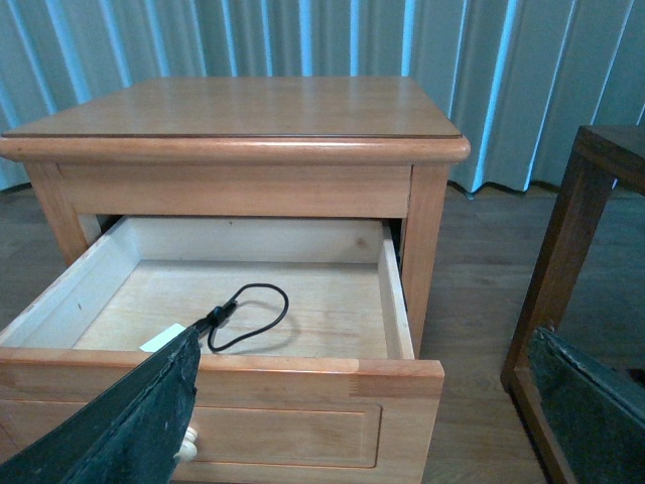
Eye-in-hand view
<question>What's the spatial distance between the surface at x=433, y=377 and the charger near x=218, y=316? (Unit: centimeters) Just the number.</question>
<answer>27.9</answer>
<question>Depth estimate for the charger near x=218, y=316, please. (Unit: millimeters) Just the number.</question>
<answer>459</answer>
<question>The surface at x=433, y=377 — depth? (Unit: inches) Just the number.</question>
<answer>10.1</answer>
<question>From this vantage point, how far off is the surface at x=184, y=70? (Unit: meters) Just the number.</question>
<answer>1.279</answer>
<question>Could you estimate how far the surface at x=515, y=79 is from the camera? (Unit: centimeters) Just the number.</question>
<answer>125.2</answer>
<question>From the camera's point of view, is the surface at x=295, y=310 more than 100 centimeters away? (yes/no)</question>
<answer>No.</answer>
